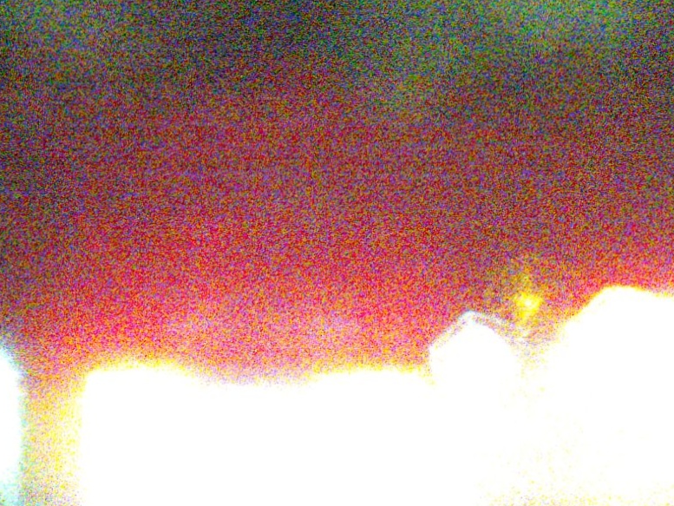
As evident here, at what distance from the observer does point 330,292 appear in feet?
46.8

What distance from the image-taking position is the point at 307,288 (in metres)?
14.2

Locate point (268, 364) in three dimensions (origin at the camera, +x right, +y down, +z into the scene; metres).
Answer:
(-0.33, 0.53, 14.20)

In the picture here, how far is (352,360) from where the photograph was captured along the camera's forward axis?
46.7 feet

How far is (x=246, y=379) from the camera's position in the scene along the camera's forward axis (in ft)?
46.4

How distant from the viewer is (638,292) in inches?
1321

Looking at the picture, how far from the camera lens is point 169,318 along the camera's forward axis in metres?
14.4

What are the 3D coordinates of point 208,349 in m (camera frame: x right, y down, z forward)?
(-0.62, 0.46, 14.33)

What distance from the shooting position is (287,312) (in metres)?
14.3

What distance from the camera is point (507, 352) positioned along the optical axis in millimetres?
40165

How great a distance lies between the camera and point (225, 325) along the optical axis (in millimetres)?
14502
